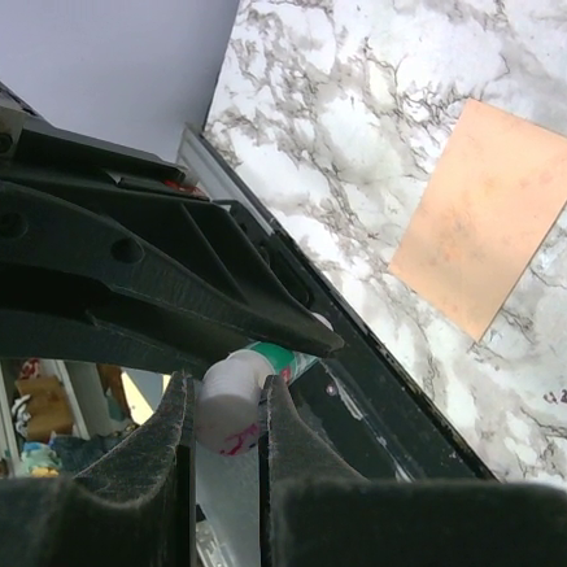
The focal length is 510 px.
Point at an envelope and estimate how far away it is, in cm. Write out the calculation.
Position in the image: (505, 178)
Endpoints: (426, 299), (532, 125)
Apparent span = √((532 − 426)² + (299 − 125)²) = 204 px
Physical span ≈ 15.8 cm
Depth = focal length × physical span / apparent span = 510 × 15.8 / 204 = 39.5 cm
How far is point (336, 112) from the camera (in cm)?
52.3
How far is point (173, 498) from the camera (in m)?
0.068
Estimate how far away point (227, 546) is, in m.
0.804
